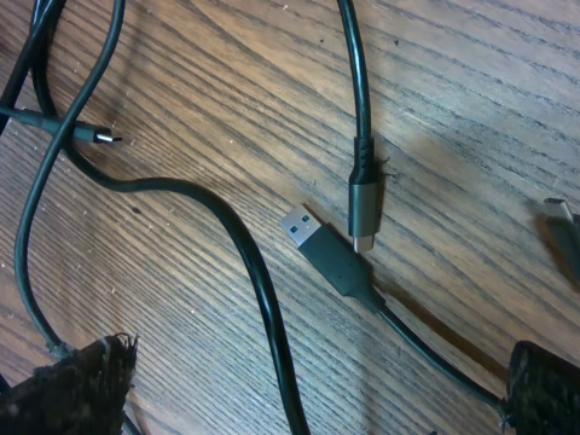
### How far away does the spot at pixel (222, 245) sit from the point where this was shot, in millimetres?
The spot at pixel (222, 245) sits about 170mm away.

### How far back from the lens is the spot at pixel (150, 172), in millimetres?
179mm from the camera.

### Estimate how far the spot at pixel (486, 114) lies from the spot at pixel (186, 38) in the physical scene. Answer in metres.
I'd say 0.123m.

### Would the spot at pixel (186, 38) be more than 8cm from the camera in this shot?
Yes

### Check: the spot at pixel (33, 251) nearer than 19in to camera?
Yes

